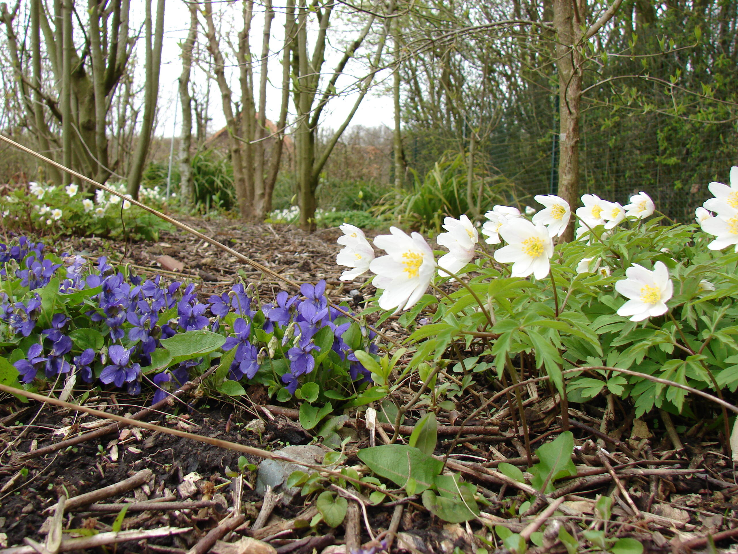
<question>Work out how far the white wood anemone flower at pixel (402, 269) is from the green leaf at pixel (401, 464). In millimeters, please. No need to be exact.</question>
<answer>109 mm</answer>
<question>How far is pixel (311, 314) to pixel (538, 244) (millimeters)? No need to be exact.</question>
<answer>157 mm</answer>
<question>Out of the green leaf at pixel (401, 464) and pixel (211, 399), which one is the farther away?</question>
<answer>Pixel (211, 399)</answer>
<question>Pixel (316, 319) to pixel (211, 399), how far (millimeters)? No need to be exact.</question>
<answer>95 mm</answer>
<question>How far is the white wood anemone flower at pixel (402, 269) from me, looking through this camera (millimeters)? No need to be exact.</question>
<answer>312 mm</answer>
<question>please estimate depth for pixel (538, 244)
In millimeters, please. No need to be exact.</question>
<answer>334 mm</answer>
